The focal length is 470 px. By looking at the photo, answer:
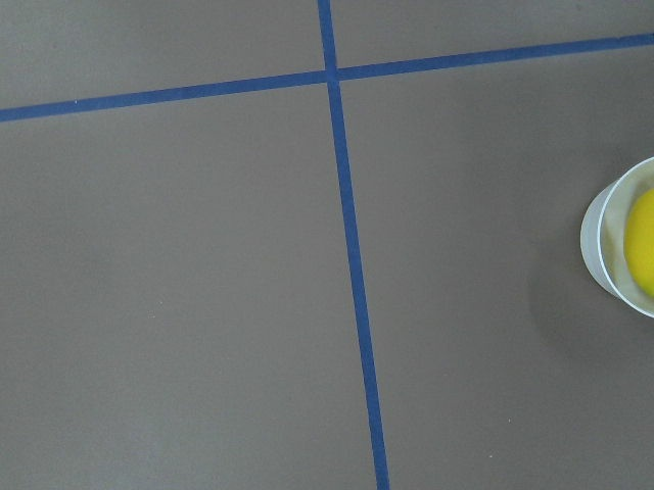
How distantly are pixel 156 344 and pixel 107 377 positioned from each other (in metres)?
0.047

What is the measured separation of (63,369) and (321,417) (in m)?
0.209

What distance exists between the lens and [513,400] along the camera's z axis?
0.378 metres

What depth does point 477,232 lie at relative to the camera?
1.242ft

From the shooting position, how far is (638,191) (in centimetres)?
36.8

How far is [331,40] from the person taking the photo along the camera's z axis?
1.244ft

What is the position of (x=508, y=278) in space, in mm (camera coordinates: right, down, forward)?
(145, 25, 379)

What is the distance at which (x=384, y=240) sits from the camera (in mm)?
379

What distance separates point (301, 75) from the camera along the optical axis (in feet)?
1.243

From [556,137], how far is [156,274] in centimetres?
33.7

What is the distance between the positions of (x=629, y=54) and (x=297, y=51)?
0.876 ft

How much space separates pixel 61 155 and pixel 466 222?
1.073 ft

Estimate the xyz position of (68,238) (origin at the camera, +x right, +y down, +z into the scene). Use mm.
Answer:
(-206, -7, 378)

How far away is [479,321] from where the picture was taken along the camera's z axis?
379 millimetres

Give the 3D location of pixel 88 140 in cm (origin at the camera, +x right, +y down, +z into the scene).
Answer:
(-19.0, -8.5, 37.8)

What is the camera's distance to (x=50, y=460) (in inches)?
14.84

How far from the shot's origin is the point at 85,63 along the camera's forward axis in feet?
1.241

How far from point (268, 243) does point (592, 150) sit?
0.884 feet
